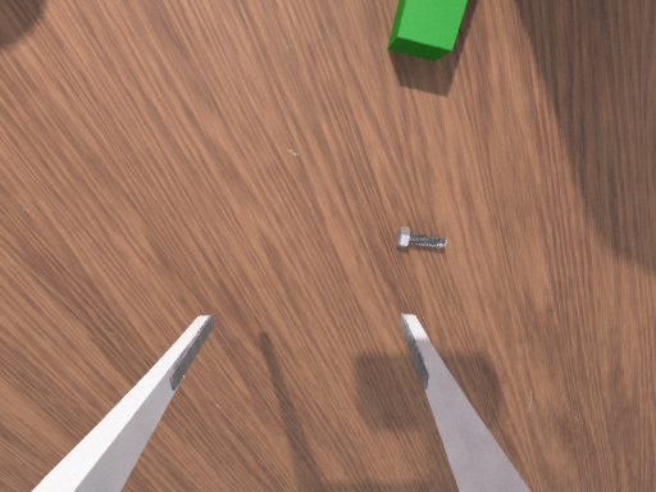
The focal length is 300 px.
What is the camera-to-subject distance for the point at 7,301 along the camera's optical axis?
0.167 meters

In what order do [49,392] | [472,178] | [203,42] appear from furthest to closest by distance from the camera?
[49,392]
[472,178]
[203,42]

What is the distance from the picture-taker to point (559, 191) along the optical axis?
146 millimetres

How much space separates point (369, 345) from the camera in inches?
7.11

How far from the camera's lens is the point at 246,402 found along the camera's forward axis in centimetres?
19.8

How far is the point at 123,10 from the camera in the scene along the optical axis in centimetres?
11.8

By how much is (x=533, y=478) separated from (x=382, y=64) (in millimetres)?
307

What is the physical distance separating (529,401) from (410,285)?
0.413ft

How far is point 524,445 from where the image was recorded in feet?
0.706

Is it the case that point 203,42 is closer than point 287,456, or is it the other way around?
point 203,42

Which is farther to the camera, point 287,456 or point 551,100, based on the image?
point 287,456

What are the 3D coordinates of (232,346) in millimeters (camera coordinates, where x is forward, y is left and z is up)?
(180, 58, -61)

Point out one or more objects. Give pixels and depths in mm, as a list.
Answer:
- bolt [418,238]: 148 mm

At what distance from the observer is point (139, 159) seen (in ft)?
0.457

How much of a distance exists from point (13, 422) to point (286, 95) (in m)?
0.279

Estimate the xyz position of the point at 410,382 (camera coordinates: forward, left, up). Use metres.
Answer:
(0.192, -0.053, -0.088)

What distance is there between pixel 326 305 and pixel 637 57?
0.179 meters

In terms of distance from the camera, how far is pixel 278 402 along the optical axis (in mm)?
198
